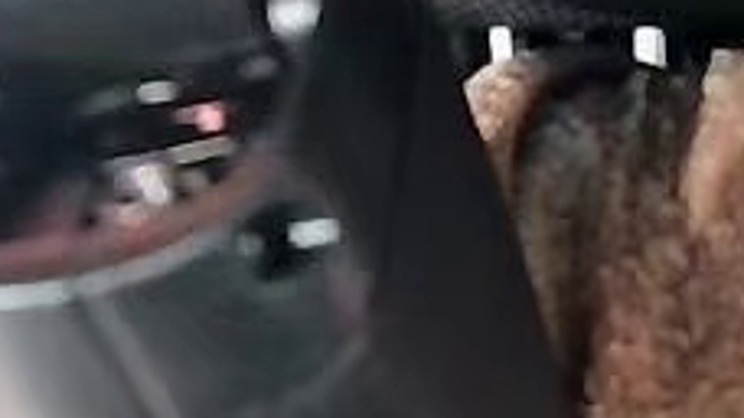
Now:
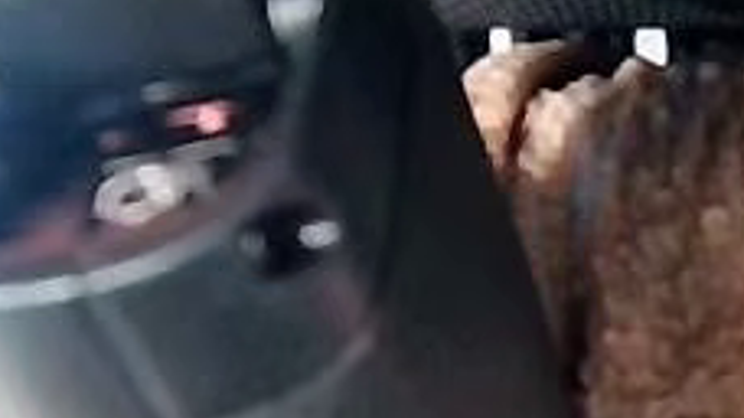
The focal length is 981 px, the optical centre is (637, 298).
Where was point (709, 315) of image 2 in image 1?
moved
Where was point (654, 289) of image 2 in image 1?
moved
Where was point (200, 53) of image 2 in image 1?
on the gripper
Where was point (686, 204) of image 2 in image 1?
moved
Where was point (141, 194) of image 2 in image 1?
on the gripper
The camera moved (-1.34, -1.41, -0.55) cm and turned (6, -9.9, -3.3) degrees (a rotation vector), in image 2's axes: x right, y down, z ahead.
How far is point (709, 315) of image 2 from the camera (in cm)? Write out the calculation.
In image 1: it moved, so can't triangulate
Depth ≈ 9.2 cm
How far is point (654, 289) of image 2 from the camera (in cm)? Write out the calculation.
In image 1: it moved, so can't triangulate
Depth ≈ 9.3 cm
